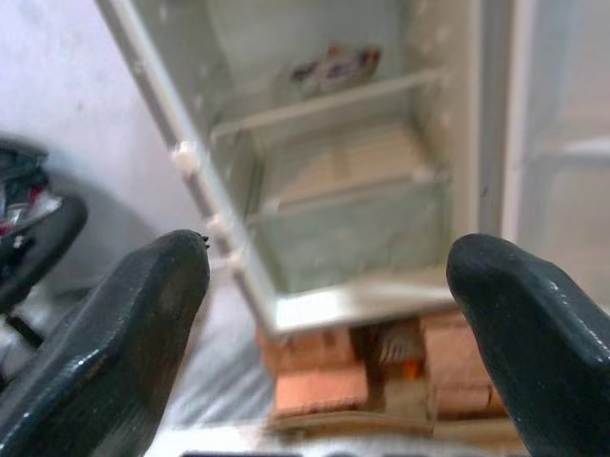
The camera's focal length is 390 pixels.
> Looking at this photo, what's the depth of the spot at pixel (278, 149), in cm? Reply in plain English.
In this image, the depth of the spot at pixel (278, 149) is roughly 89.2 centimetres.
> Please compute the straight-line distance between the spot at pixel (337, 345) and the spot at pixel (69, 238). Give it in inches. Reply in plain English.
A straight line from the spot at pixel (337, 345) to the spot at pixel (69, 238) would be 27.2 inches long.
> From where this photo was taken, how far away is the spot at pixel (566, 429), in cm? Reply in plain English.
The spot at pixel (566, 429) appears at a camera distance of 6.3 centimetres.
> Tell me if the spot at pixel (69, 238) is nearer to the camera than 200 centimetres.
yes
